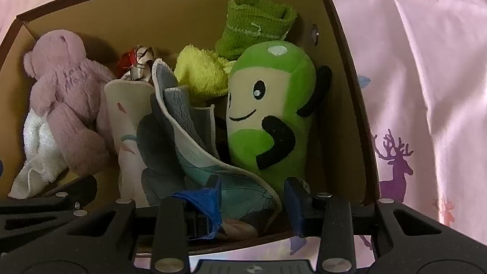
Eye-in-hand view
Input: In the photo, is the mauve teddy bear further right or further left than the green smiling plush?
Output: left
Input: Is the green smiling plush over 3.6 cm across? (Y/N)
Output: Y
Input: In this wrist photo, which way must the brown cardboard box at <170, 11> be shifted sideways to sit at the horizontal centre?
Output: right
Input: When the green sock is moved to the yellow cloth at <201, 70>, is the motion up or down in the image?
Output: down
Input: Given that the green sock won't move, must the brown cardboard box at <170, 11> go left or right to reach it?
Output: right
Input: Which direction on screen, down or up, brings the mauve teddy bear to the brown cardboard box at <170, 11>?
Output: up
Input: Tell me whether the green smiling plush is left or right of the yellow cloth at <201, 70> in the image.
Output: right
